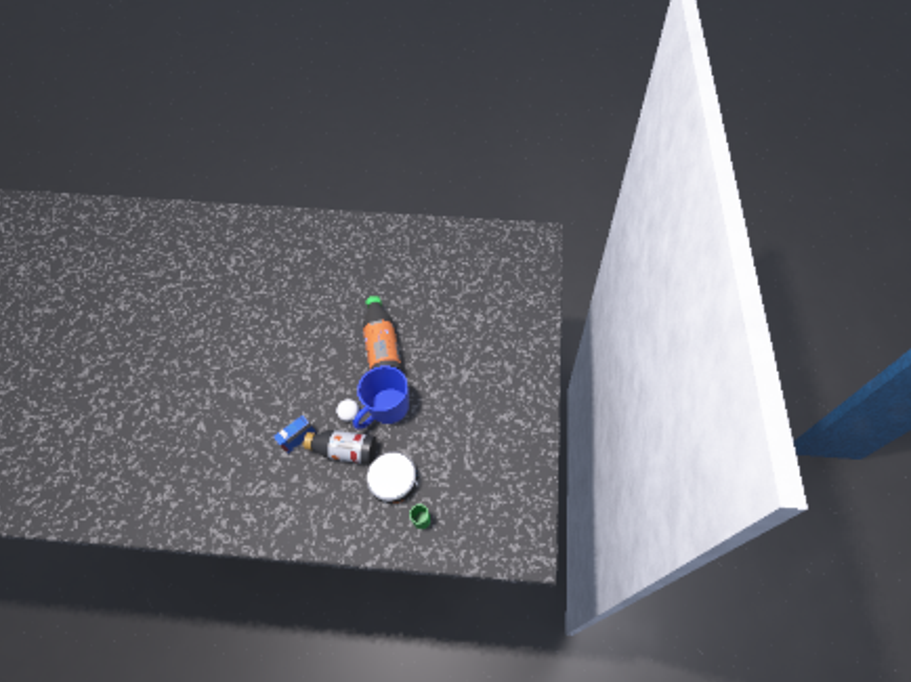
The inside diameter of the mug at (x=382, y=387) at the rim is 0.083 meters.
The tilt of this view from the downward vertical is 32°.
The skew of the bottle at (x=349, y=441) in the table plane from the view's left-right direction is 10°.
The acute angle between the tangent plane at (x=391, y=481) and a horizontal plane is 0°.
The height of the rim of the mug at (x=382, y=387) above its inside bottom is 0.073 meters.
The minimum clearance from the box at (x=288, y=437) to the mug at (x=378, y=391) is 0.080 meters.
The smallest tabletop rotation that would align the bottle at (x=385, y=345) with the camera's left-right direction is 77°.
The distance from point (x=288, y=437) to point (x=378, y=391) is 0.181 meters.
